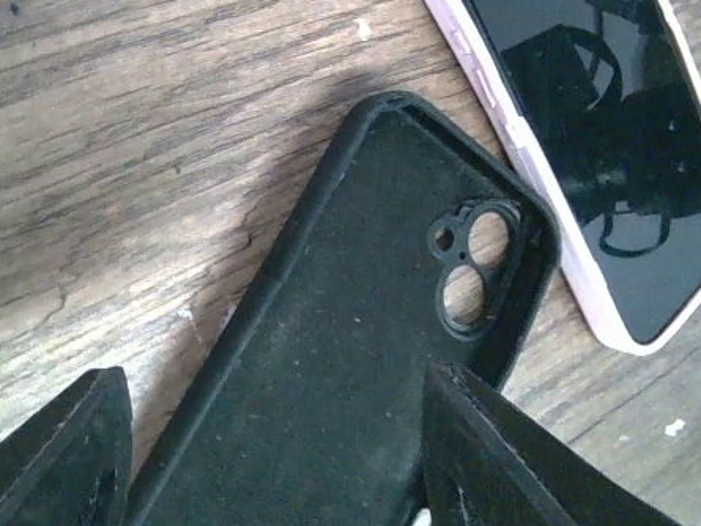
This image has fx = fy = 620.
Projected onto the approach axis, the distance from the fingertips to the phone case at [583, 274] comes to 0.08 m.
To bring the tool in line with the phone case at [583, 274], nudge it right.
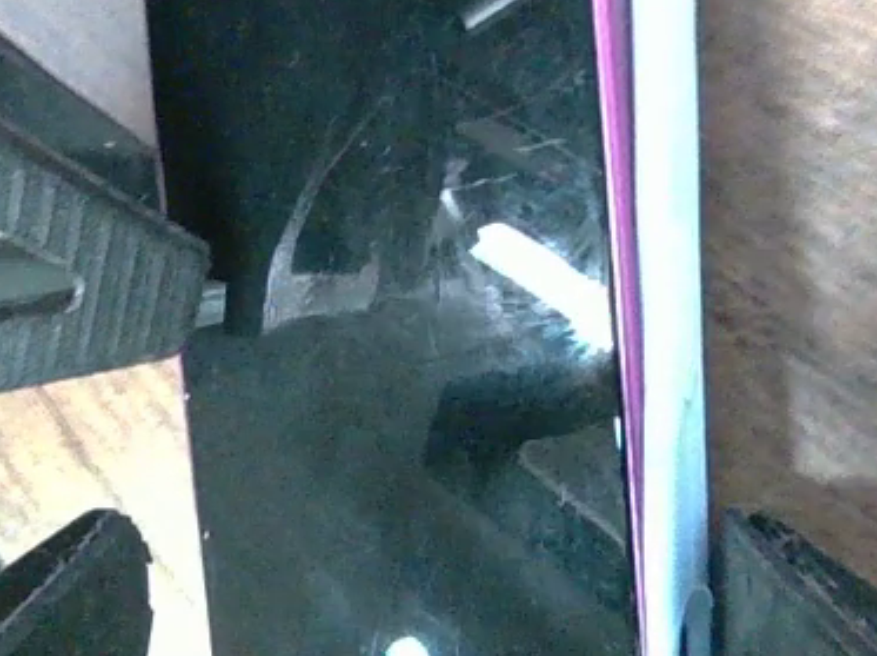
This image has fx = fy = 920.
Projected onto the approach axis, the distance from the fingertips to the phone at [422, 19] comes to 0.03 m.
